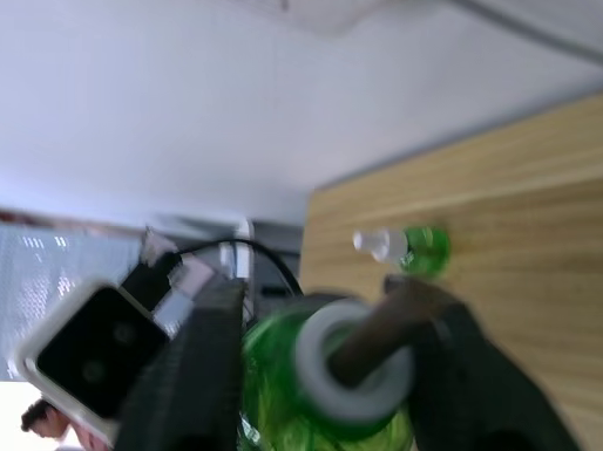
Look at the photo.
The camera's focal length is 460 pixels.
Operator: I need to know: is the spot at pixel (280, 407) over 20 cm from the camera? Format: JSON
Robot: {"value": false}
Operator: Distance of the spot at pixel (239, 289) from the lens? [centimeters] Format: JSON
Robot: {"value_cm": 8.4}
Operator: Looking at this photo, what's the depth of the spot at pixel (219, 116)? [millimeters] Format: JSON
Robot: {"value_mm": 436}
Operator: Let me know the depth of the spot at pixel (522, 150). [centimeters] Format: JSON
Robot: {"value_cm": 32.5}
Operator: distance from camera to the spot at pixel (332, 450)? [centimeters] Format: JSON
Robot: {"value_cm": 7.8}
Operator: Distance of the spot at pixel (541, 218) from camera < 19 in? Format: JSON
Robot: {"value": true}
